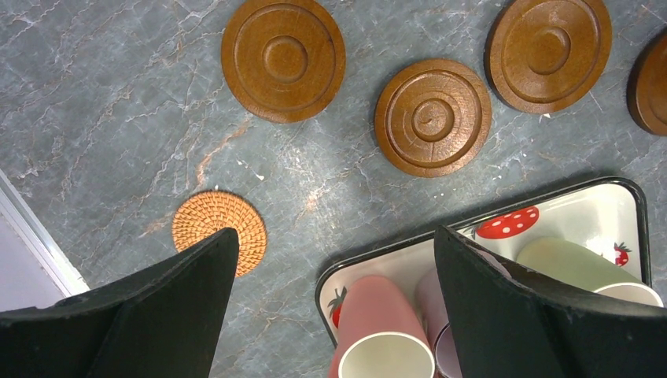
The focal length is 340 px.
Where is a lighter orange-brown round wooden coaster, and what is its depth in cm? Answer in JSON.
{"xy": [550, 35], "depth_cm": 29.9}
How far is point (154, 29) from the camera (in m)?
0.295
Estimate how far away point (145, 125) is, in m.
0.321
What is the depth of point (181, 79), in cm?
30.9
